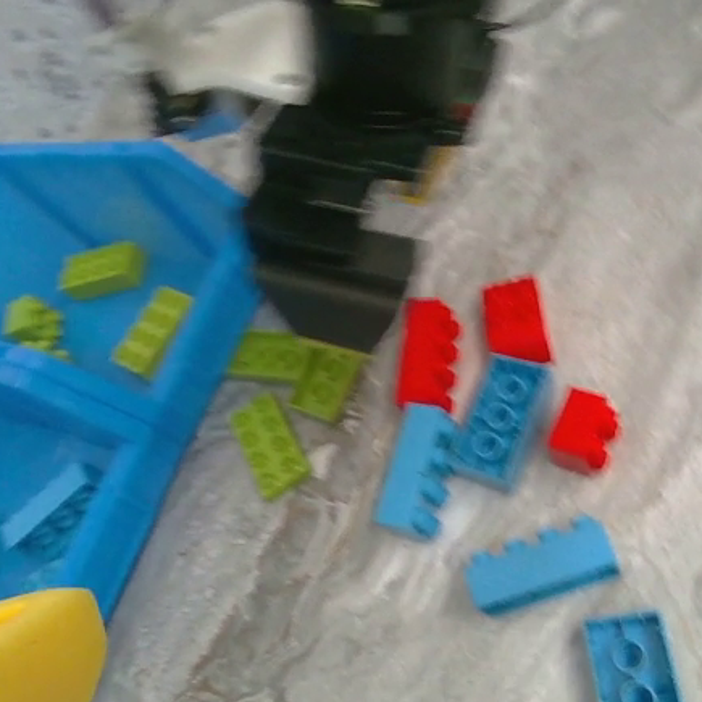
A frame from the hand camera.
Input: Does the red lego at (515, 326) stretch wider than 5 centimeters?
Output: No
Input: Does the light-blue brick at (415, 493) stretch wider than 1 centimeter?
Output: Yes
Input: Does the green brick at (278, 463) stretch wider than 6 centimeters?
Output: No
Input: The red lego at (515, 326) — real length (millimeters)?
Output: 45 millimeters
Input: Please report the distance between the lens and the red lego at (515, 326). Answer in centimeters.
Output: 34.1 centimeters
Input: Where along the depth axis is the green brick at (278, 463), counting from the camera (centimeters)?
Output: 36.4 centimeters
